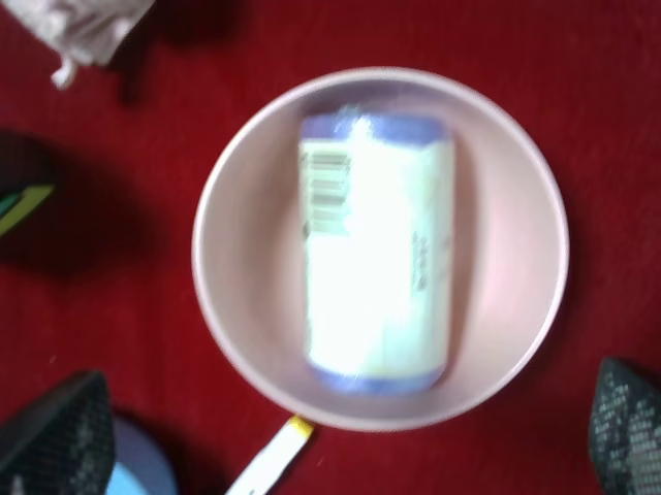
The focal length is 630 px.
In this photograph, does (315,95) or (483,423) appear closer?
(315,95)

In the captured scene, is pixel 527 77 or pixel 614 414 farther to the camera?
pixel 527 77

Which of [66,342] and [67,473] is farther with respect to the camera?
[66,342]

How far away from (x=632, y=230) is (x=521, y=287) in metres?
0.09

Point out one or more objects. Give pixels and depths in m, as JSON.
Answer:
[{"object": "bowl", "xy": [515, 330], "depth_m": 0.273}, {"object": "roll", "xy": [376, 266], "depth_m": 0.247}]

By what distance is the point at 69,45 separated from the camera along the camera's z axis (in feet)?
0.94

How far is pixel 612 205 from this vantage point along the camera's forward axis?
326mm

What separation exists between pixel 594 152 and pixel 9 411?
0.33m

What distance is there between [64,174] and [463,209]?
0.20m

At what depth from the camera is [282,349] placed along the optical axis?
288mm

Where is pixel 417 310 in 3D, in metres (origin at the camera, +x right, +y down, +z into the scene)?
(0.034, 0.025, 0.253)

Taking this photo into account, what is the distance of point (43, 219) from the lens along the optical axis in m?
0.32

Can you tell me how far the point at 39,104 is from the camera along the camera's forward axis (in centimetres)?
31.2

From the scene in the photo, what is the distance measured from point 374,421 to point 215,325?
7.8 cm

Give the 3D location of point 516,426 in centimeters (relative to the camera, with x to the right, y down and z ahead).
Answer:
(10.0, 9.7, 34.4)

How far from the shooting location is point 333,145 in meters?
0.24

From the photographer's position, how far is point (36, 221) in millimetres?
322

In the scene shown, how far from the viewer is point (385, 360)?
10.00 inches
